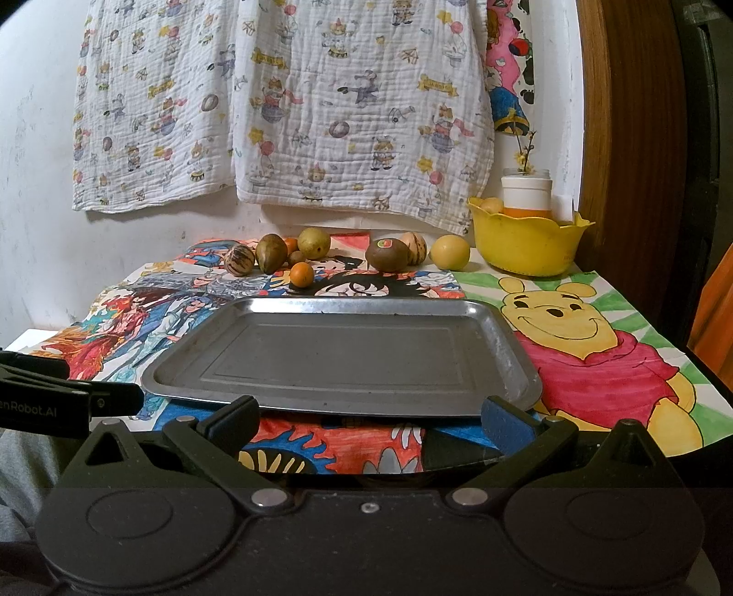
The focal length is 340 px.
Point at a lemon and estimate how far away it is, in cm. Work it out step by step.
Location: (451, 251)
Opposite edges: (430, 252), (470, 252)
Apparent size = 470 − 430 = 40 px
Real size ≈ 6.0 cm
Distance from the camera = focal length × real size / apparent size = 340 × 6.0 / 40 = 51.0 cm
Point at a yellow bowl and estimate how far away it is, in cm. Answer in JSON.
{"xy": [538, 247], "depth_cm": 44.0}
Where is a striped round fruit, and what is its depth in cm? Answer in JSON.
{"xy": [240, 257], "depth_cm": 47.3}
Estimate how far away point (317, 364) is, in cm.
28.5
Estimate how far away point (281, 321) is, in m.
0.36
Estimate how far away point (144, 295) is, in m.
0.39
